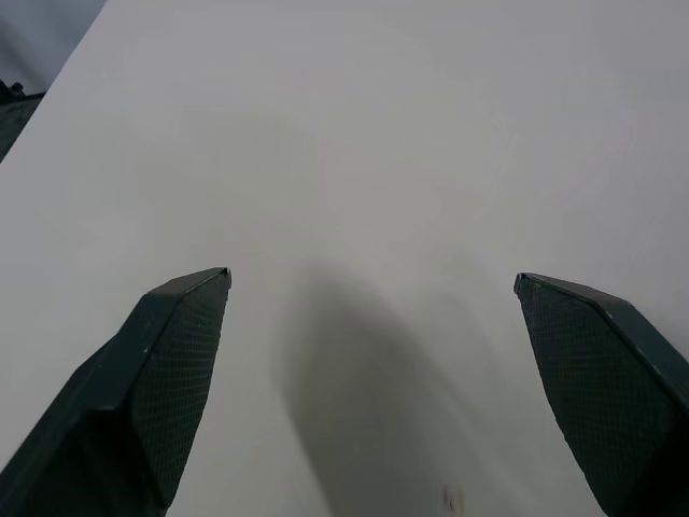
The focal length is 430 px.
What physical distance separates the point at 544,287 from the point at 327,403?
0.06 meters

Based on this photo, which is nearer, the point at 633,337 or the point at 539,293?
the point at 633,337

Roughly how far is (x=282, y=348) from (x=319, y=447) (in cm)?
2.9

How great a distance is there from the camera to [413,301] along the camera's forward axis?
12.0 cm

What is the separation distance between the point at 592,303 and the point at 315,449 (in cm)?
6.9

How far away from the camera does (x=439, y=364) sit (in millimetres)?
109

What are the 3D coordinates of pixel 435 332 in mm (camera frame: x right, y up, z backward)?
(25, -19, -113)

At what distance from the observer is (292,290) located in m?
0.13

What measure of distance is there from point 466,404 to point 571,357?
3.3 centimetres

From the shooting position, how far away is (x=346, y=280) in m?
0.13

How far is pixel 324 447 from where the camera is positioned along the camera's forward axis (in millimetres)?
104

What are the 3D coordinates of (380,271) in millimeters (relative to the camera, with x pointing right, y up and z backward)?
(12, -3, -128)

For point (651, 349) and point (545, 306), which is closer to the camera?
point (651, 349)

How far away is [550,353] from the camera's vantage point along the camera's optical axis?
0.08 m

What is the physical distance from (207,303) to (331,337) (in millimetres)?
44

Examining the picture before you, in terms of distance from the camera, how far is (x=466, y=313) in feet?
0.38

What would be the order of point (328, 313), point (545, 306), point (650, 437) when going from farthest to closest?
1. point (328, 313)
2. point (545, 306)
3. point (650, 437)

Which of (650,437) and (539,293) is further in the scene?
(539,293)

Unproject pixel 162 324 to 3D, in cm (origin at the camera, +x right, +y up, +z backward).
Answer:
(-2.8, -1.0, -6.6)

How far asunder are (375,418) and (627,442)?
0.06 m

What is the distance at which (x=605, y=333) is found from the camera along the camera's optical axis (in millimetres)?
69

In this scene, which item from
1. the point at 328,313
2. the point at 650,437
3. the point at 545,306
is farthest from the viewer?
the point at 328,313

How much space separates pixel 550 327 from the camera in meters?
0.09
